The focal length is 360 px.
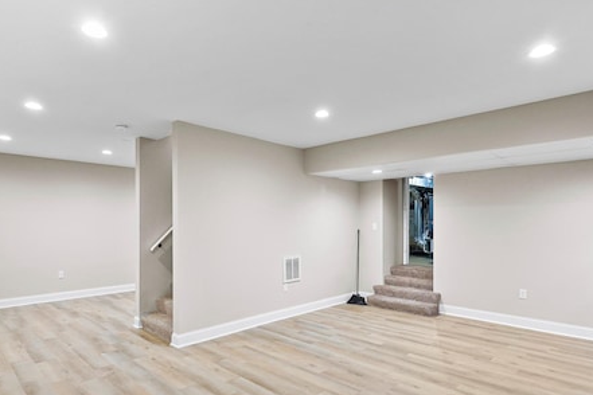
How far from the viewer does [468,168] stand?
5.42 metres

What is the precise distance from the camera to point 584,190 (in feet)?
15.6

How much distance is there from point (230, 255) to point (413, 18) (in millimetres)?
3370

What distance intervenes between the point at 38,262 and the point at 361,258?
5.84 m

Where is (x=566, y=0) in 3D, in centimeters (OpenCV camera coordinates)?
(144, -104, 214)

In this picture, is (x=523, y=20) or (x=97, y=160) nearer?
(x=523, y=20)

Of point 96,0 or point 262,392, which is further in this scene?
point 262,392

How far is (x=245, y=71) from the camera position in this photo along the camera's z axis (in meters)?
2.96

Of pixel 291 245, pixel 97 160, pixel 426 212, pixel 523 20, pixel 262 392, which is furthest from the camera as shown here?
pixel 426 212

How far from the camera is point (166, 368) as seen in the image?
3.34 meters

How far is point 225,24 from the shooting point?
2.27 m

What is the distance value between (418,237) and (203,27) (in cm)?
683

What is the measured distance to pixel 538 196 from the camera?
16.6 feet

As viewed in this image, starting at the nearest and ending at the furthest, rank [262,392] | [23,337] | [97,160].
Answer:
[262,392], [23,337], [97,160]

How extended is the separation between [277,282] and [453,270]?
108 inches

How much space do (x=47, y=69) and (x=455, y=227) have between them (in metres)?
5.48

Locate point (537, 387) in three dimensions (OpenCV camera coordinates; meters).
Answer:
(2.09, 1.67, 3.13)

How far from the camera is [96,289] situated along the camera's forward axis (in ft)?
21.9

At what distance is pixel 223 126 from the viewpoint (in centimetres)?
452

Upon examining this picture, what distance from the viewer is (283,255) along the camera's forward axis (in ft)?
17.8

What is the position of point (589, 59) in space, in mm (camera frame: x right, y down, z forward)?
(2123, -983, 2887)

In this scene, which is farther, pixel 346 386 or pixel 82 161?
pixel 82 161

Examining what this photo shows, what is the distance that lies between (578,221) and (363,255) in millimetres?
3177
